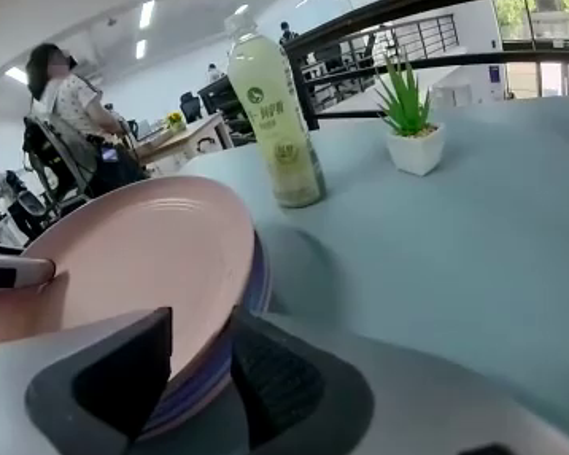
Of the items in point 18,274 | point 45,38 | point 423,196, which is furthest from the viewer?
point 45,38

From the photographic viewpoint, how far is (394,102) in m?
0.244

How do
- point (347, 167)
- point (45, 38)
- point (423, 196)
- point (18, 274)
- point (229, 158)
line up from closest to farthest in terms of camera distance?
point (18, 274) < point (423, 196) < point (347, 167) < point (229, 158) < point (45, 38)

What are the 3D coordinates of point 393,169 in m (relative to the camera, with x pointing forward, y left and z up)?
(0.294, -0.135, 0.066)

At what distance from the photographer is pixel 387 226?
0.738 feet

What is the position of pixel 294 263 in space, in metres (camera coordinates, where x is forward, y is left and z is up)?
(0.221, -0.010, -0.032)

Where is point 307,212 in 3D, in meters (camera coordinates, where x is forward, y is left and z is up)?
(0.278, -0.026, 0.016)

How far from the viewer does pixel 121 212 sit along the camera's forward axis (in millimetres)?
227

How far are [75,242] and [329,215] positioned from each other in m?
0.278

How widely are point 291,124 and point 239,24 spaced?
0.115 meters

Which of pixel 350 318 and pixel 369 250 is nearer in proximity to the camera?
pixel 350 318

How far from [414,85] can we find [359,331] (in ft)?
0.759

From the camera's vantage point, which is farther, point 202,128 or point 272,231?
point 202,128

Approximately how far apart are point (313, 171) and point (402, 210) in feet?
0.325

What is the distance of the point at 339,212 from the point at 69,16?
9.295ft

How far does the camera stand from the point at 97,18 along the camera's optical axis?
1.330m

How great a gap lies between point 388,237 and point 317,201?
0.099 metres

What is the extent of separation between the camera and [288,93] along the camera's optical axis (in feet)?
0.725

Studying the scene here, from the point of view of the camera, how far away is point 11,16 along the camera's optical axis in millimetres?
679

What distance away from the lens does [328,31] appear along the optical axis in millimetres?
849

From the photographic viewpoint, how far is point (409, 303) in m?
0.162

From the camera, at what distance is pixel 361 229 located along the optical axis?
0.232 metres
